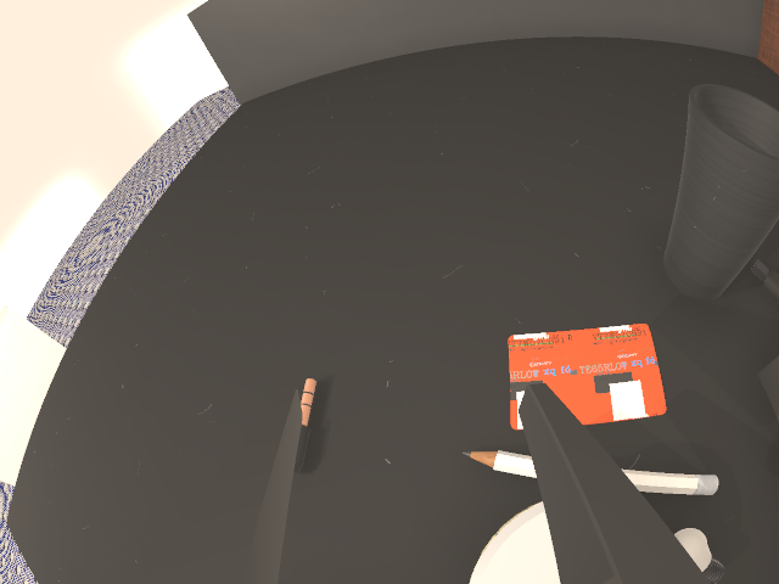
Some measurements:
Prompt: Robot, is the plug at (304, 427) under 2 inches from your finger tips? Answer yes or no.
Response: No.

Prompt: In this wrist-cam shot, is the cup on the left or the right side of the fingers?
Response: From what I can see, right.

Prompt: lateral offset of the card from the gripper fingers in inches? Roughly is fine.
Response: It comes to 4 inches to the right.

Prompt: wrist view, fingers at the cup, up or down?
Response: It's up.

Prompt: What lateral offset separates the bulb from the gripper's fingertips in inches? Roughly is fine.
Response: Probably 5 inches to the right.

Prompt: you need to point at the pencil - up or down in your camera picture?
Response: Shift down.

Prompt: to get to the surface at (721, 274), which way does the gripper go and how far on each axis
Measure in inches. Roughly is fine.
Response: Shift 7 inches to the right, 1 inch up and 2 inches forward.

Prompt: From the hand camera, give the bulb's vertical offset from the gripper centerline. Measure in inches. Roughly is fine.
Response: That's 2 inches down, gripper frame.

